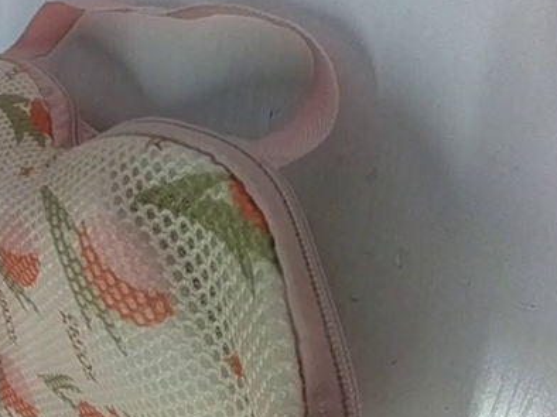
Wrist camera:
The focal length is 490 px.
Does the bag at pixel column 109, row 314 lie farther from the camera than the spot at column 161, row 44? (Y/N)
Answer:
N
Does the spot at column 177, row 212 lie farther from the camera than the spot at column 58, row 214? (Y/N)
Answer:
N
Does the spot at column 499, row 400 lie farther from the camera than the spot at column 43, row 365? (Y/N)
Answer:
N
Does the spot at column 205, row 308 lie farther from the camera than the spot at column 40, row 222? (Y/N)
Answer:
N
